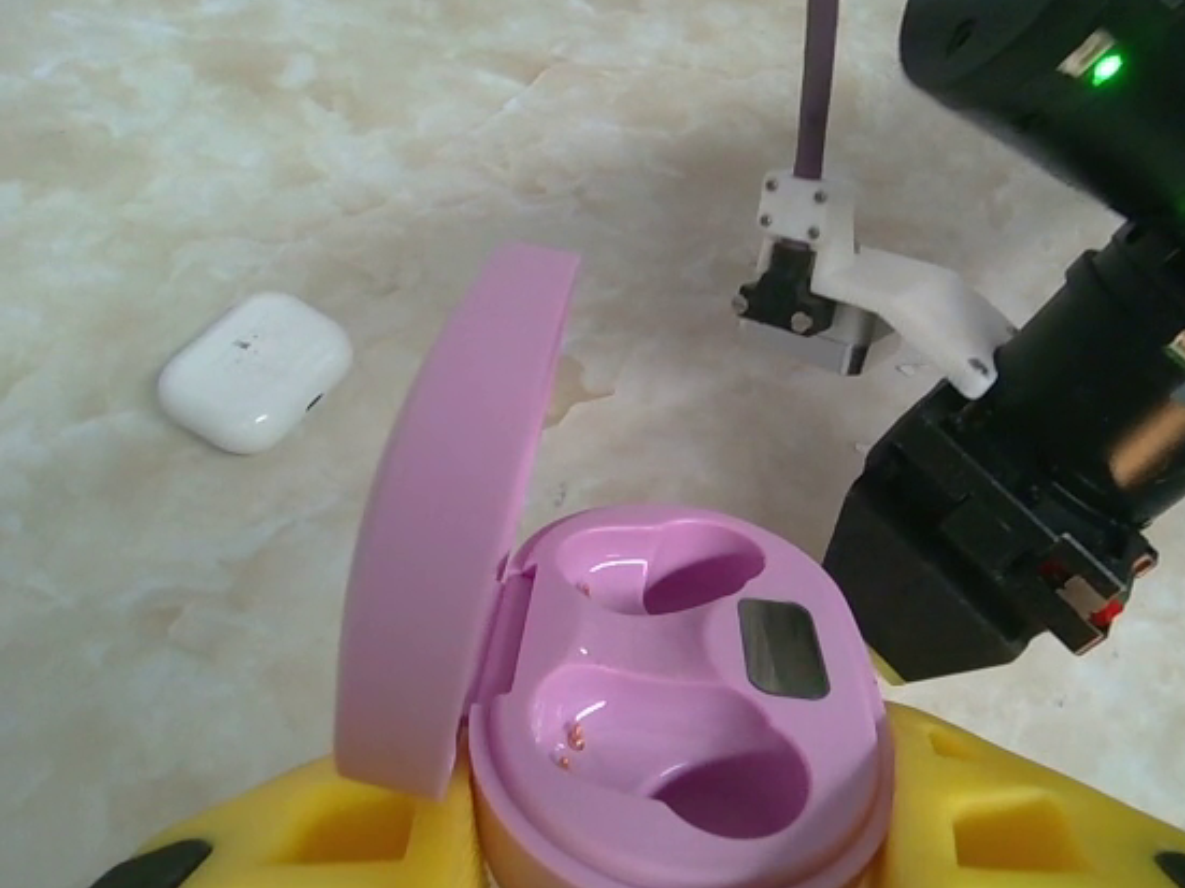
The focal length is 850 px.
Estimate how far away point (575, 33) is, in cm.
44.6
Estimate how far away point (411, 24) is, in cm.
42.0
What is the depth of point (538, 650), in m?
0.083
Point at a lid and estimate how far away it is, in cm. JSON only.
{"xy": [441, 514], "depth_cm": 6.0}
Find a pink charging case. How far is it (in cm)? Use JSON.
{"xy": [652, 676], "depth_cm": 8.2}
